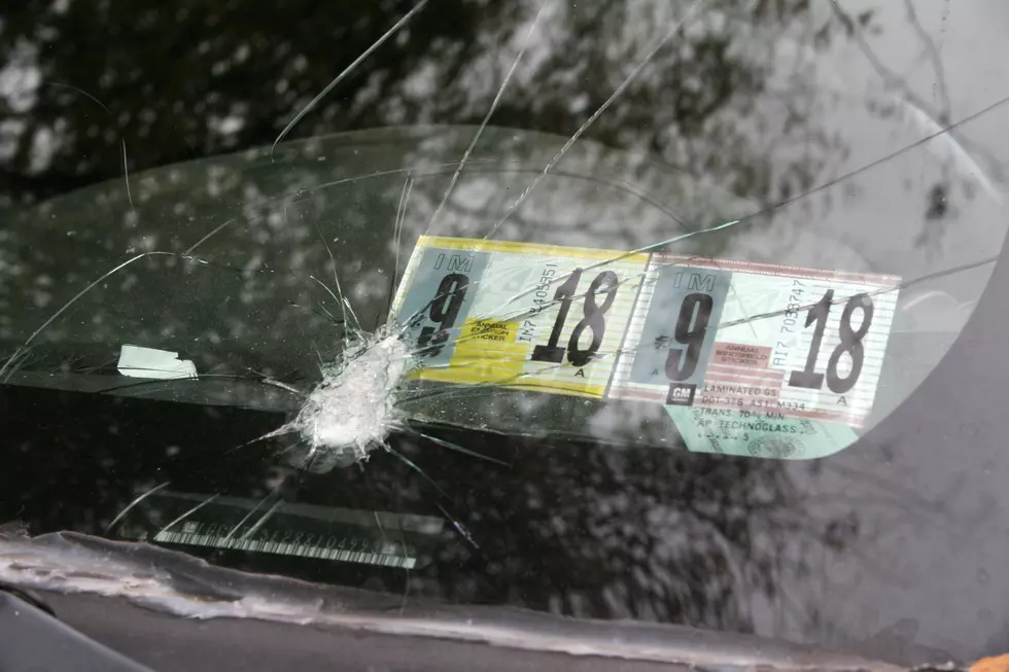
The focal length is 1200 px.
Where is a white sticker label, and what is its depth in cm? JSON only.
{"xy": [153, 363], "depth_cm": 35.6}
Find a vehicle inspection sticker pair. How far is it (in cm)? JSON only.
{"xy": [658, 339], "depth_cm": 32.0}
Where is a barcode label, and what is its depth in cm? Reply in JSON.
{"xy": [288, 549], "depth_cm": 31.0}
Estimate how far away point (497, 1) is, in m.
0.372
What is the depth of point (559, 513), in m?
0.302
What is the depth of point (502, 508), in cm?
30.6
